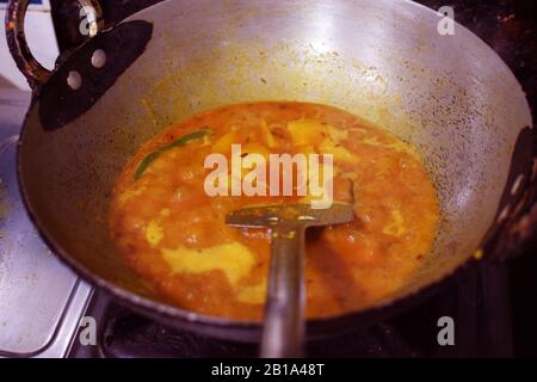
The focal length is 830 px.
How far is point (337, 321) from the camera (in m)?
0.517
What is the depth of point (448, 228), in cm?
67.6
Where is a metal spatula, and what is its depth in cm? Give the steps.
Position in the image: (286, 267)
Opposite edges: (278, 357), (292, 204)
Apparent size = √((292 - 278)² + (357 - 204)²) = 154 px
Real size ≈ 10.0 cm
Depth = focal length · real size / apparent size = 830 · 10.0 / 154 = 53.9 cm
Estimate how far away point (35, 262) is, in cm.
69.6
